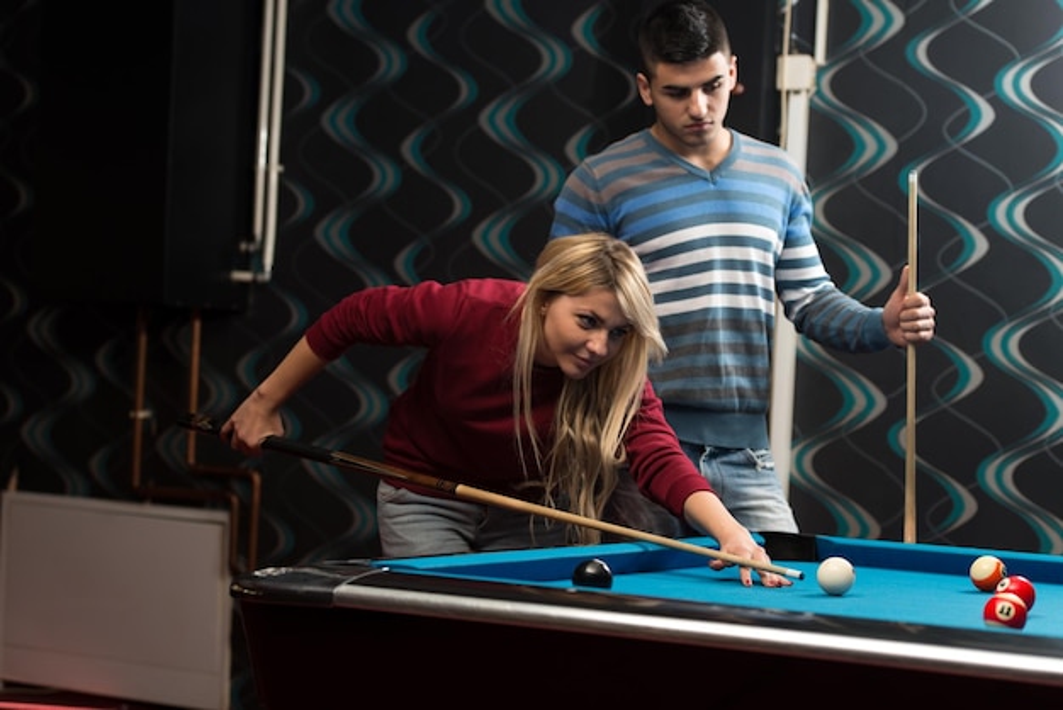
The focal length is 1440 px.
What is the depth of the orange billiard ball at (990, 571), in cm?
205.1
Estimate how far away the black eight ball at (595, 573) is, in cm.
190.3
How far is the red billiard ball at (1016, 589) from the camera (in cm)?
186.7
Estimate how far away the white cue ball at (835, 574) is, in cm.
197.6
